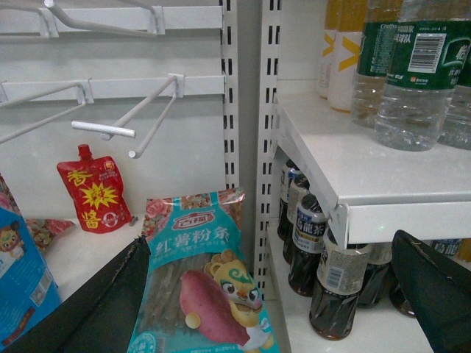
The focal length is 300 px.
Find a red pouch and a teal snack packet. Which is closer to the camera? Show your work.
Red pouch: at (95, 192), depth ≈ 53.5 cm
Teal snack packet: at (207, 279), depth ≈ 40.4 cm
Compare the depths: 40.4 < 53.5
Answer: teal snack packet
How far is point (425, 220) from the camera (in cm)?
23.2
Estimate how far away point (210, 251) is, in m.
0.449
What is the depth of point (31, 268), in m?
0.362
